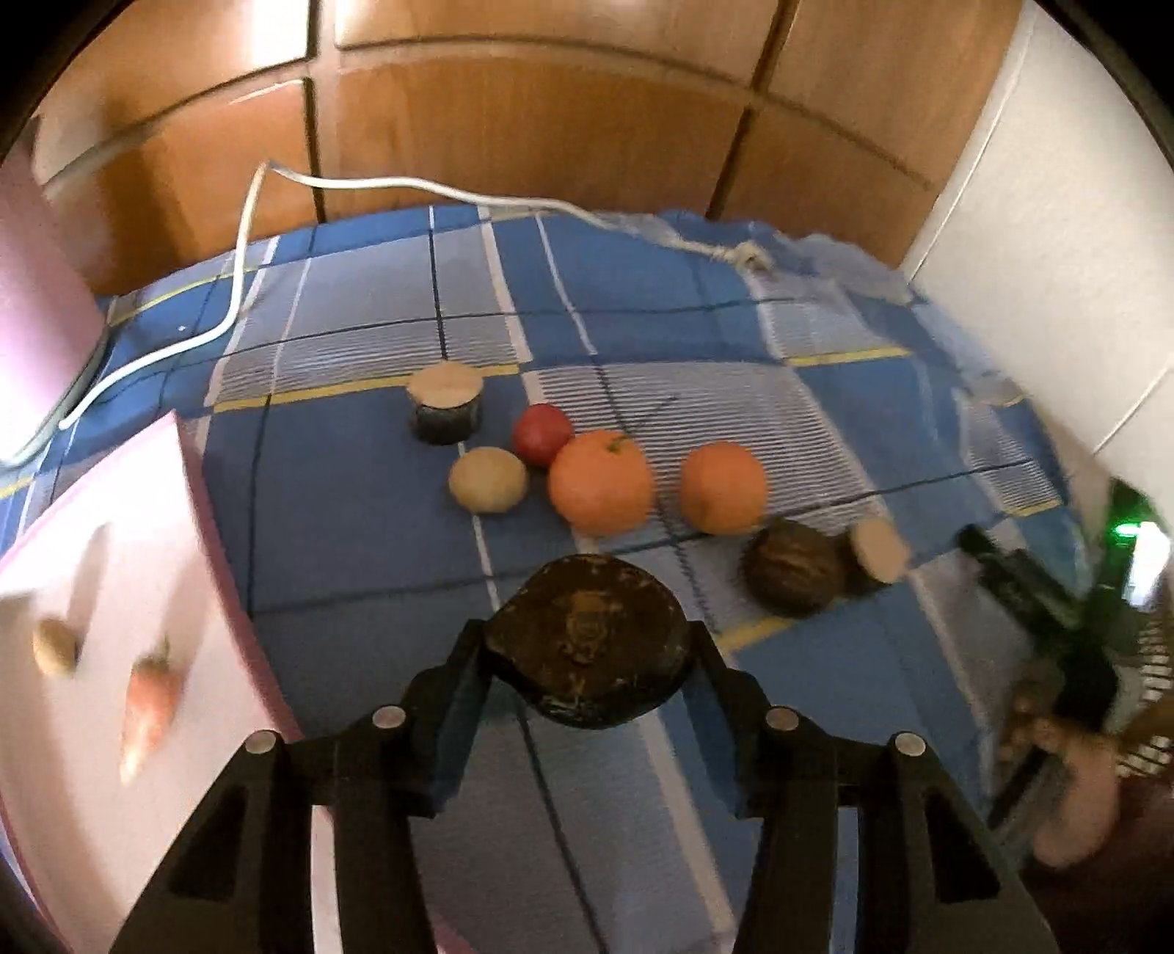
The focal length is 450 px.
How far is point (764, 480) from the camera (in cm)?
17.5
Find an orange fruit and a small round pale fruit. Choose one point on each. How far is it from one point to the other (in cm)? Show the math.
Orange fruit: at (601, 485), depth ≈ 16.1 cm
Small round pale fruit: at (486, 481), depth ≈ 16.5 cm
Difference in the image plane ≈ 4.2 cm
Depth difference = 16.5 - 16.1 = 0.4 cm
Straight-line distance = √(difference in the image plane² + depth difference²) = √(4.2² + 0.4²) = 4.2 cm
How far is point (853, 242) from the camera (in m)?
0.461
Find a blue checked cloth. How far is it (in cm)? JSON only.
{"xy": [572, 842], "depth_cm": 11.7}
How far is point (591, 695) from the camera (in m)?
0.089
